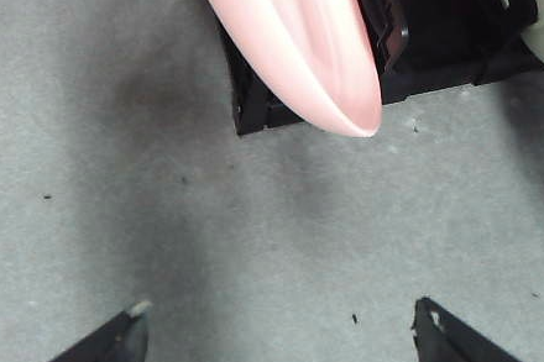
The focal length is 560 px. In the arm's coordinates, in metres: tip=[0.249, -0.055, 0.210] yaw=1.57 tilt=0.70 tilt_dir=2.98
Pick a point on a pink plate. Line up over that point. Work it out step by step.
Pink plate: at (277, 31)
Where the gripper would land: (240, 354)
Error right in the picture ≈ 0.003 m
Error up in the picture ≈ 0.097 m
Picture right, in the arm's axes = (cos(yaw), sin(yaw)) = (cos(1.57), sin(1.57)) = (0.001, 1.000)
Picture up, in the arm's axes = (-sin(yaw), cos(yaw)) = (-1.000, 0.001)
Move = error right × picture right + error up × picture up = 0.003 × (0.001, 1.000) + 0.097 × (-1.000, 0.001) = (-0.097, 0.003) m
Goal = tip + move = (0.249, -0.055) + (-0.097, 0.003) = (0.152, -0.052) m
Distance to move = √((-0.097)² + 0.003²) = 0.097 m
Already lined up (within 0.02 m)? 0.097 ≥ 0.02, so no
